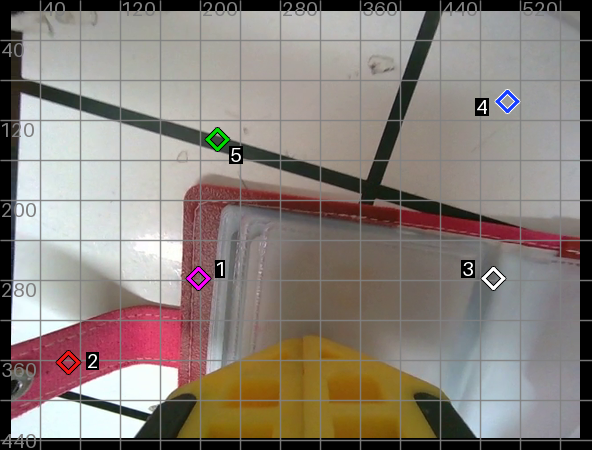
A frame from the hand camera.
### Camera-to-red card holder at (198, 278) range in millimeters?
104 millimeters

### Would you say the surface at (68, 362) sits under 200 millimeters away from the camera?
yes

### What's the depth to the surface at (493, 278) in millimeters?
94 millimeters

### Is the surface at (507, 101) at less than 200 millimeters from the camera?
yes

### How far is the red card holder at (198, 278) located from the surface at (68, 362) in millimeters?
42 millimeters

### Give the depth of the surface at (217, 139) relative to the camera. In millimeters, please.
94 millimeters

